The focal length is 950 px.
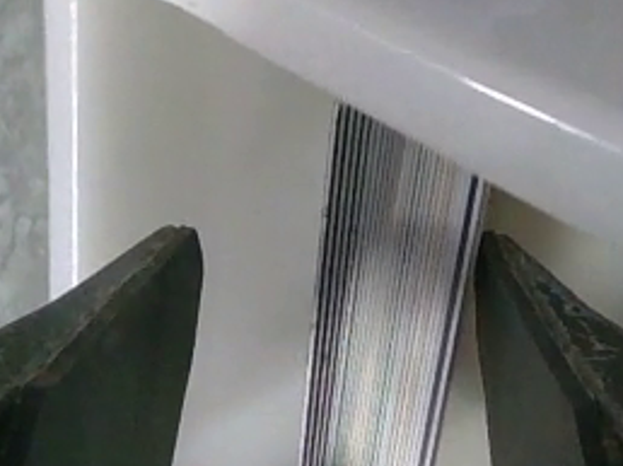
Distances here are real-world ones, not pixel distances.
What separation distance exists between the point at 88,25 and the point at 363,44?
0.167 ft

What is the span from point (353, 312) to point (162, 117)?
4.7cm

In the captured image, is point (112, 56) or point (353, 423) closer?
point (112, 56)

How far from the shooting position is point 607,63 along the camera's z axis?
0.344 ft

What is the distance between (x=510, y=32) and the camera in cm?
11.1

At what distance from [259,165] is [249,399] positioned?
0.047 meters

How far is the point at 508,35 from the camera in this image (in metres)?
0.109

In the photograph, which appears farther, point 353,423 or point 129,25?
point 353,423

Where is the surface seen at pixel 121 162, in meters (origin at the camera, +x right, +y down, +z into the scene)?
(-0.028, -0.011, 0.142)

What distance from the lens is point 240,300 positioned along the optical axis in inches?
6.78

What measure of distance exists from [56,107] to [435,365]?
71mm

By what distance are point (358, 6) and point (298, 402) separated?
109 mm

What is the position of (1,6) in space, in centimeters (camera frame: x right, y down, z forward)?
(-10.5, -7.8, 32.2)

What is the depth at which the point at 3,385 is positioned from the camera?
88 millimetres

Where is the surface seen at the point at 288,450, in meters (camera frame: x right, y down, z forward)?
(-0.004, 0.041, 0.186)

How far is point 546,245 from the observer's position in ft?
0.546

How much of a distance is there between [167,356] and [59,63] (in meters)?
0.043

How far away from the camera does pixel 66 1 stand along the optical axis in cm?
12.7

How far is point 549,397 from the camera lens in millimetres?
88

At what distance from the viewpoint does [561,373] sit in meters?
0.089
